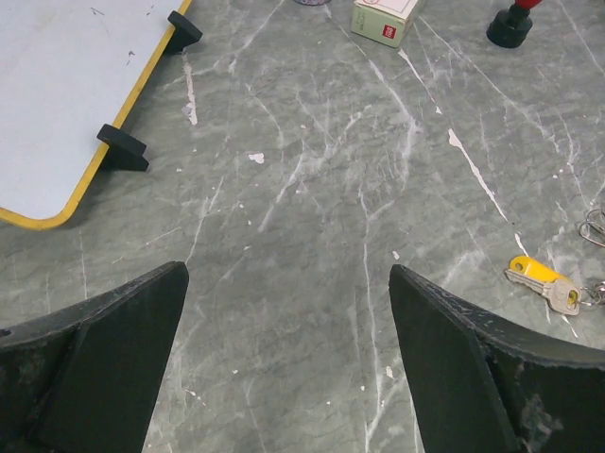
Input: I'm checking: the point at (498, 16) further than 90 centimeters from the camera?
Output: nope
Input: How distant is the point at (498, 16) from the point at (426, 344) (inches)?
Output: approximately 16.9 inches
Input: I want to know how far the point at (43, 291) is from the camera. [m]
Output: approximately 0.238 meters
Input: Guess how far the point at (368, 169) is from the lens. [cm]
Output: approximately 30.8 centimeters
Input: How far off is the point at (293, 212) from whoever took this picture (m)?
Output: approximately 0.282 meters
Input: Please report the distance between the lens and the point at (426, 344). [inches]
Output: approximately 4.3 inches
